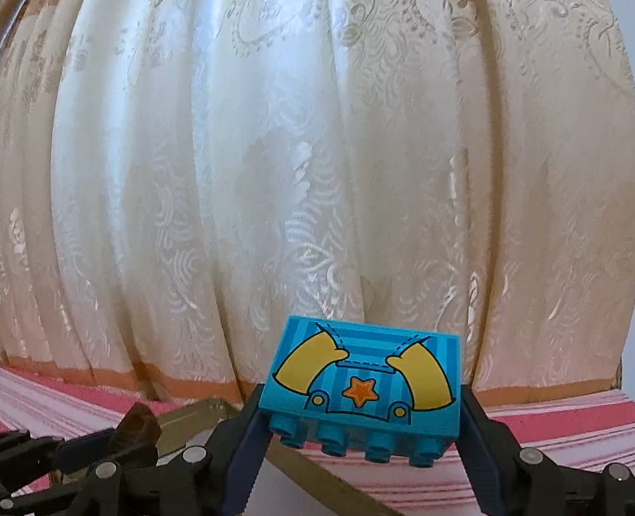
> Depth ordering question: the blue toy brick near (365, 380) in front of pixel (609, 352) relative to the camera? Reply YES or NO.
YES
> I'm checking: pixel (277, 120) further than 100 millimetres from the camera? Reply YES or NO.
YES
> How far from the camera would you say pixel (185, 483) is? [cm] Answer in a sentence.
The depth of pixel (185, 483) is 5.9 centimetres.
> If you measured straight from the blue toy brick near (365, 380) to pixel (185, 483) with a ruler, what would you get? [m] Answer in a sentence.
Between the blue toy brick near (365, 380) and pixel (185, 483), the distance is 0.062 metres.
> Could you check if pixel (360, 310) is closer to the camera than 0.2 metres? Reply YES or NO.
NO
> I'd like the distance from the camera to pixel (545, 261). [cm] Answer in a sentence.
Pixel (545, 261) lies at roughly 27.5 centimetres from the camera.
